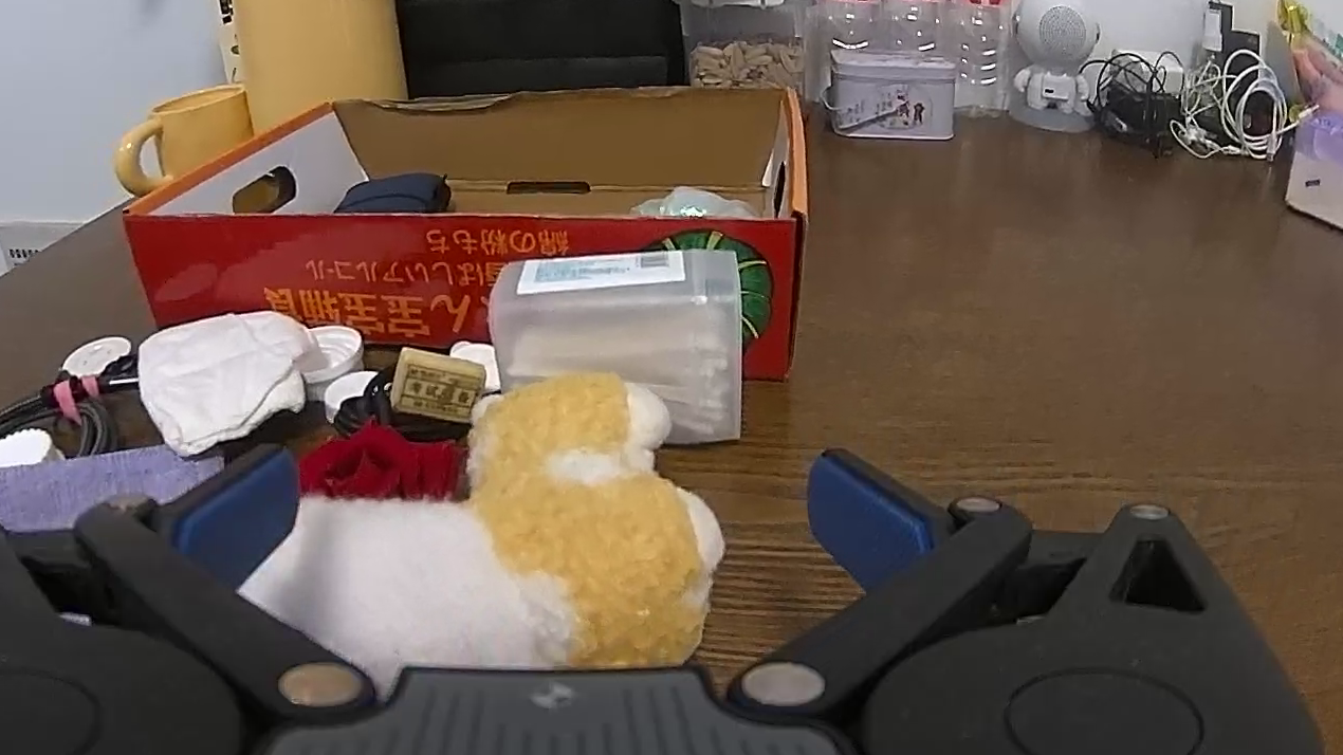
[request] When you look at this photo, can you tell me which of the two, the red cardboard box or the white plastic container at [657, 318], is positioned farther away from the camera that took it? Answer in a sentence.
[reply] Of the red cardboard box and the white plastic container at [657, 318], the more distant from the viewpoint is the red cardboard box.
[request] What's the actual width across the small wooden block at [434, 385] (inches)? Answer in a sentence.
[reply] The breadth of the small wooden block at [434, 385] is about 1.3 in.
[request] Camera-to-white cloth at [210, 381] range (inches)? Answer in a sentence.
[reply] The white cloth at [210, 381] lies at roughly 11.8 in from the camera.
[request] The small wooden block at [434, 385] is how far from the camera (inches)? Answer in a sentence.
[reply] The range from the camera to the small wooden block at [434, 385] is 10.9 in.
